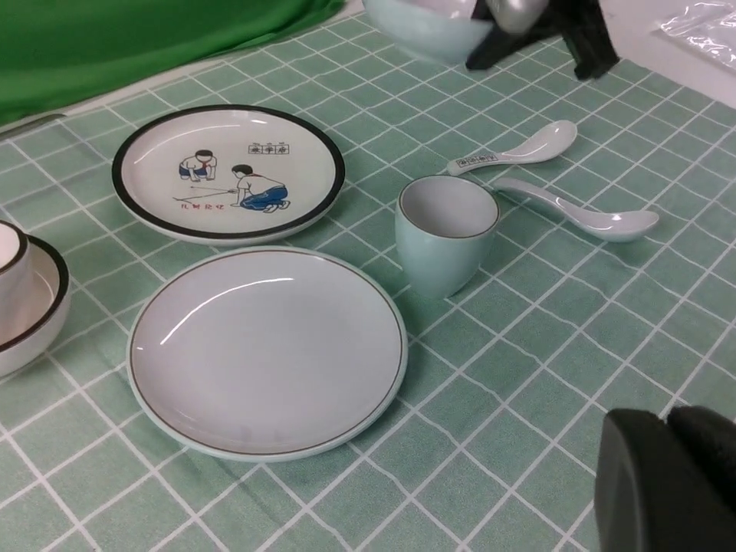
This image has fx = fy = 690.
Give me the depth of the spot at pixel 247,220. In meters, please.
The camera is 0.566 meters from the spot at pixel 247,220.
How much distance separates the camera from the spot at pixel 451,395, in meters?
Its depth is about 0.463 meters.
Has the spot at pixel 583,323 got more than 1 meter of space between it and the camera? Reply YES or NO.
NO
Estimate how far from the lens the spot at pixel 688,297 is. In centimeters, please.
Somewhere near 55.0 centimeters.
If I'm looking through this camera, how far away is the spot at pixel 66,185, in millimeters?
Approximately 587 millimeters.
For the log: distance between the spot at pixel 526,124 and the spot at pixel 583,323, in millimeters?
About 275 millimeters apart.
